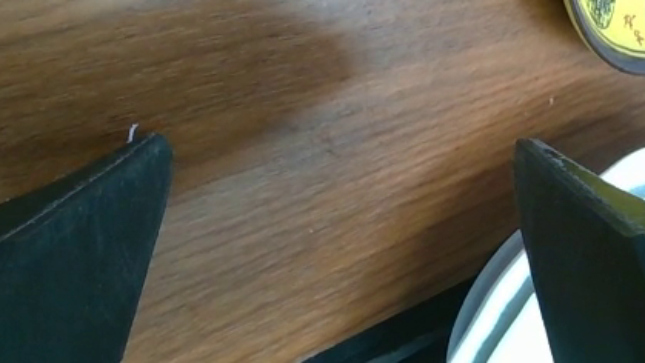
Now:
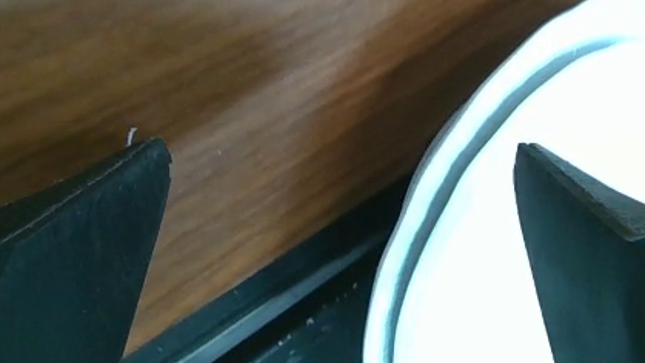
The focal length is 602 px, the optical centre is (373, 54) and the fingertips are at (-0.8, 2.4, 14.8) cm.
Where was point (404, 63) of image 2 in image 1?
[485, 171]
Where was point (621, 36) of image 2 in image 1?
out of view
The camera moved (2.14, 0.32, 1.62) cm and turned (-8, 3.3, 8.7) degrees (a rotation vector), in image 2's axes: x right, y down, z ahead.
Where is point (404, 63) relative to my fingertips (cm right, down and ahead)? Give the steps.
Same point in image 1: (485, 171)
Lens distortion: small
Corrected for the turn = (485, 171) rotated by (8, -3.3, -8.7) degrees = (458, 70)
Disparity in x = 458 - 404 = 54 px
Pixels from centre = 458 - 373 = 85 px
Depth = (focal length · move right - pixels from centre · move ahead) / disparity = (602 · 2.14 - 85 · 1.62) / 54 = (1288.28 - 137.7) / 54 = 1150.58 / 54 = 21.3 cm
Right of the camera = (x - centre x) · depth / focal length = (404 - 373) · 21.3 / 602 = 1.1 cm
Down from the camera = (y - centre y) · depth / focal length = (63 - 54) · 21.3 / 602 = 0.3 cm
Offset = (right, down, depth) - fingertips = (1.1, 0.3, 21.3) - (-0.8, 2.4, 14.8) = (1.9, -2.1, 6.5) cm
Between the fingers? no
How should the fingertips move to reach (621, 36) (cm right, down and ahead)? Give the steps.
Same point in image 1: out of view, so can't triangulate
Depth ≈ 22.4 cm
Right of the camera = (x - centre x) · depth / focal length = (621 - 373) · 22.4 / 602 = 9.2 cm
Down from the camera = (y - centre y) · depth / focal length = (36 - 54) · 22.4 / 602 = -0.7 cm
Offset = (right, down, depth) - fingertips = (9.2, -0.7, 22.4) - (-0.8, 2.4, 14.8) = (10.0, -3.1, 7.6) cm
Between the fingers? no
